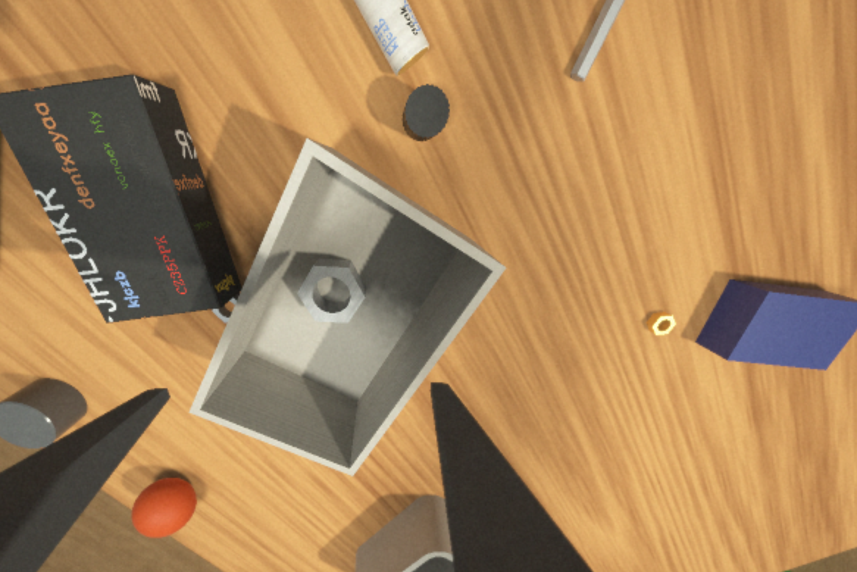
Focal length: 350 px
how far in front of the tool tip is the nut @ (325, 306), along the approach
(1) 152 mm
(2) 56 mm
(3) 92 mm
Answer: (3)
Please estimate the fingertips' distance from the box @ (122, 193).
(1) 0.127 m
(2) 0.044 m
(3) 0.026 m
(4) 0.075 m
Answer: (1)
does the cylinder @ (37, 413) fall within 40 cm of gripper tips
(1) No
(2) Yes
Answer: (2)
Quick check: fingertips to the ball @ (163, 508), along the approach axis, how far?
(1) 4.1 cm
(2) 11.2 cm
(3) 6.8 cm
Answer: (3)
